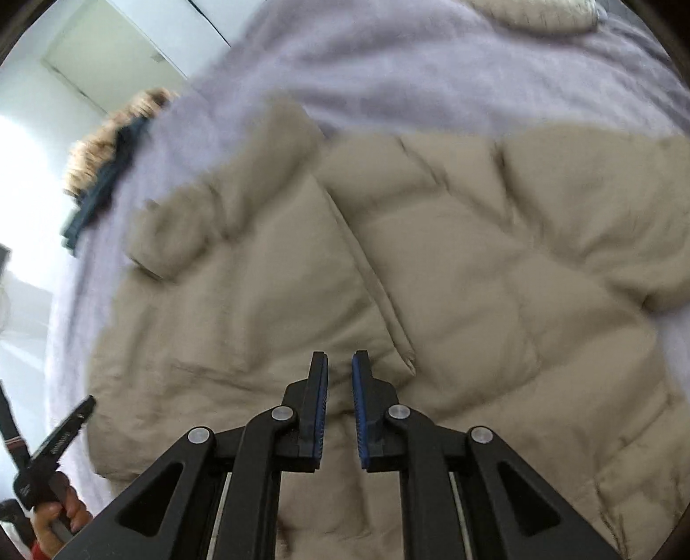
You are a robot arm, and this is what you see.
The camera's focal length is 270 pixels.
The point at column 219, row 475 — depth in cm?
5.9 cm
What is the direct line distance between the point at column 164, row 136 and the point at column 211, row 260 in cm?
54.5 cm
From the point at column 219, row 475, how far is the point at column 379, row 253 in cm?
13.9 cm
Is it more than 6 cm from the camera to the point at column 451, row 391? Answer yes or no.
yes
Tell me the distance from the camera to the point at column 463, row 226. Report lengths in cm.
14.6 cm
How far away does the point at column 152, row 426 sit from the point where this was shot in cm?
15.5 cm
